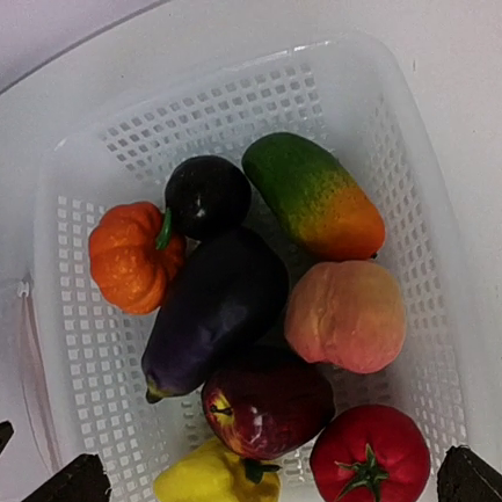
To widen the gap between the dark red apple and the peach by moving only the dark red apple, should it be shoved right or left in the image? Left.
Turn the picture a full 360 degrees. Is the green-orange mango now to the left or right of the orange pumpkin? Right.
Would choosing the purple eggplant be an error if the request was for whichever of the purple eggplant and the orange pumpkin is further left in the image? Yes.
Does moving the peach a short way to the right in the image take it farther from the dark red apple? Yes.
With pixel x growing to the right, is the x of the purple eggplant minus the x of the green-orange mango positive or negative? Negative.
